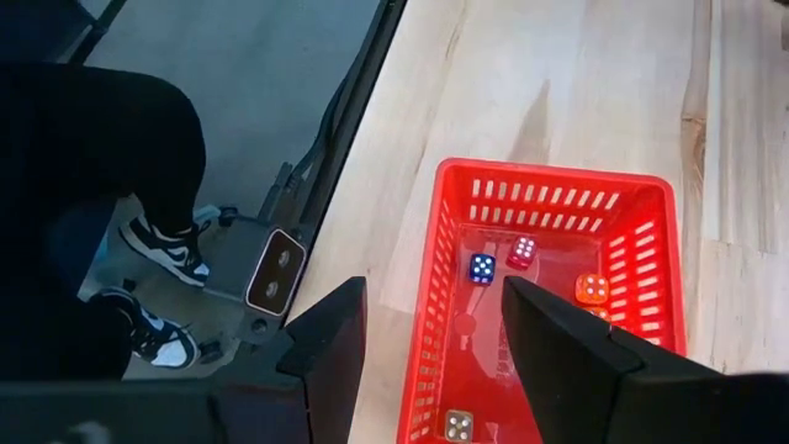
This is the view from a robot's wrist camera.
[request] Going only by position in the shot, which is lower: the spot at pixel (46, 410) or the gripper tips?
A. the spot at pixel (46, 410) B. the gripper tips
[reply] A
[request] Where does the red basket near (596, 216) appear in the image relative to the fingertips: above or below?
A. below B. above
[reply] B
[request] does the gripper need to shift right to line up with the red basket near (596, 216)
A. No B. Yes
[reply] B
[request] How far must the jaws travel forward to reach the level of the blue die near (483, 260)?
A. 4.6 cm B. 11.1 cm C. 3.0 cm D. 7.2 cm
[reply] B
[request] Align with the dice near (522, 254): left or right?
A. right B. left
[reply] A
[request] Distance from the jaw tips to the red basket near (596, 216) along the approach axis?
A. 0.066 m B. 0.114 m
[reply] B
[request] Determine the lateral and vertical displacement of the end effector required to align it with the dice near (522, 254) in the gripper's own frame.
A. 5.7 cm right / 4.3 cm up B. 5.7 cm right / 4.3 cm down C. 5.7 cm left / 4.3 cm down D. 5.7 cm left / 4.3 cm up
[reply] B
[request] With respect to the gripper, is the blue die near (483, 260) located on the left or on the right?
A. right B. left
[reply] A
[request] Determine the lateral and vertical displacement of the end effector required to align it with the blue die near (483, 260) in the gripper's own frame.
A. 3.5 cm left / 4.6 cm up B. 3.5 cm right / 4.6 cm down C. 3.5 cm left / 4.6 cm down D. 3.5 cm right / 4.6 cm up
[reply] B
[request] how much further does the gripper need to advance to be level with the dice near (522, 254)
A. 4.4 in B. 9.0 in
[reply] A
